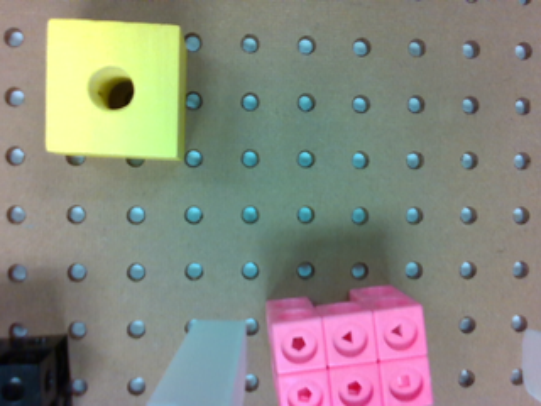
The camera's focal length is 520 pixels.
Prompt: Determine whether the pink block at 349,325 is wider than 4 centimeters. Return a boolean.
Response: false

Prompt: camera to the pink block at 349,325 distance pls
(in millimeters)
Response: Looks like 200 millimeters.

